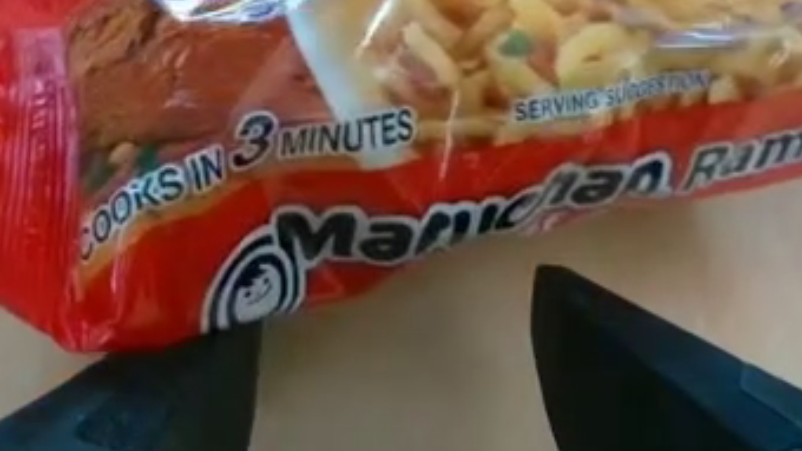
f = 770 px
Relative to the gripper, how far over to the left or right is the red-and-yellow noodle packet? left by 0.4 centimetres
